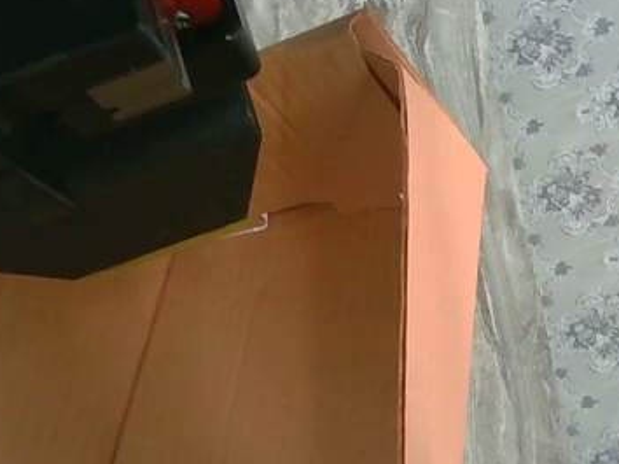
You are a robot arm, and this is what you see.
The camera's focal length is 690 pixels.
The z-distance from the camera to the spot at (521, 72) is 0.529 m.
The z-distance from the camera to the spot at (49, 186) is 0.080 m.
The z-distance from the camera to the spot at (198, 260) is 0.177 m.
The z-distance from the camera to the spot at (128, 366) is 0.174 m.
